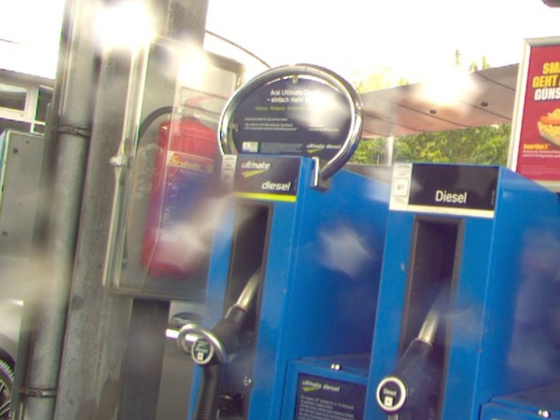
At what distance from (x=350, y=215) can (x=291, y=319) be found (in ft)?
5.25

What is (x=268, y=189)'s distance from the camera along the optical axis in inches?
56.1

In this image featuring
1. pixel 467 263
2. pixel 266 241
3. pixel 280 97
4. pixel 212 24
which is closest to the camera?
pixel 467 263

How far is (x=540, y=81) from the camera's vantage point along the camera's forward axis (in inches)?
51.0

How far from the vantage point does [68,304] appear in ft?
12.6

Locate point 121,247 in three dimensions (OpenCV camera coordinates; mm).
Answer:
(-386, 93, 1889)

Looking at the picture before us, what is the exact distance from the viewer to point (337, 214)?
137 centimetres

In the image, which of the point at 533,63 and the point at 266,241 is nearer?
the point at 533,63

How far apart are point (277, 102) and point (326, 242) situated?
0.26 m

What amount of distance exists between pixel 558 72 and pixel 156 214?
1059 mm

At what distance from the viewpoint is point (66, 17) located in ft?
7.69

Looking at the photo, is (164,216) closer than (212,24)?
Yes

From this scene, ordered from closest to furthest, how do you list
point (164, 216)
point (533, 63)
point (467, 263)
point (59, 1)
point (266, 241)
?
point (467, 263), point (533, 63), point (266, 241), point (164, 216), point (59, 1)

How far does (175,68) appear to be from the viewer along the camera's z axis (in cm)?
202

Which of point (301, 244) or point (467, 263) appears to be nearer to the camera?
point (467, 263)

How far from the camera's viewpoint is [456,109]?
14.1 m

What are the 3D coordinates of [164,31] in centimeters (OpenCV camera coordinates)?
(-30, -46, 206)

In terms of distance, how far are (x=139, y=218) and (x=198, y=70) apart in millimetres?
414

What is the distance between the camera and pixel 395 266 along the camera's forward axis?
1603 millimetres

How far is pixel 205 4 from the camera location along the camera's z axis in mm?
2064

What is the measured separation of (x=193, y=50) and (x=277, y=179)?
1.99ft

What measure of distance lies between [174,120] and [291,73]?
557mm

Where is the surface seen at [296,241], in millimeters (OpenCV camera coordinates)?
(35, 61, 1466)
